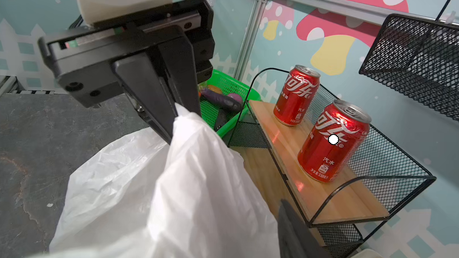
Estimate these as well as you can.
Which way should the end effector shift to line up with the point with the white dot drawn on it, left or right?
Right.

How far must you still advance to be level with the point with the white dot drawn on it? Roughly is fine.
16 cm.

